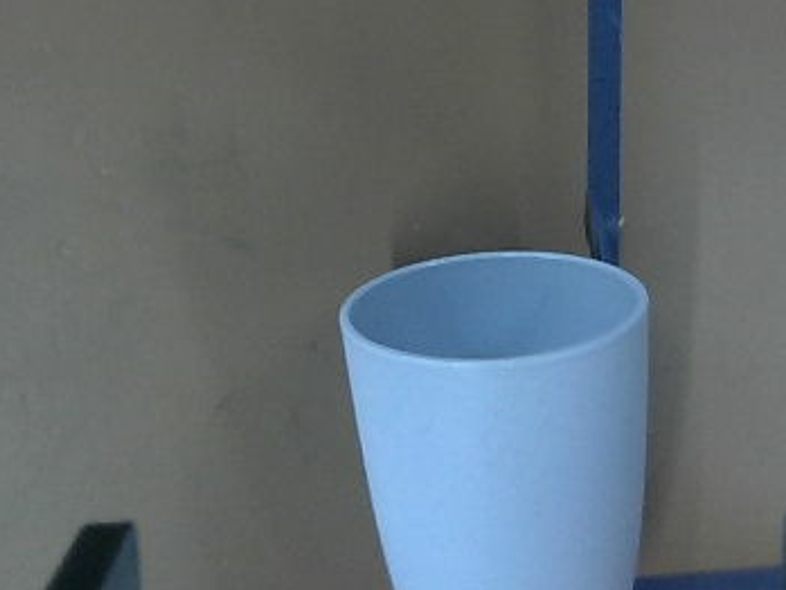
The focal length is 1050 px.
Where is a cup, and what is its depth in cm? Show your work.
Pixel: (559, 390)
Edge pixels: (368, 476), (642, 476)
Span in pixels = 642 − 368 = 274 px
True span ≈ 6.8 cm
Distance from the camera = focal length × true span ÷ span in pixels = 1050 × 6.8 ÷ 274 = 26.1 cm
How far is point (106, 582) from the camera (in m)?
0.129
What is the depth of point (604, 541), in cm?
25.3
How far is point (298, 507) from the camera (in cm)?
30.9
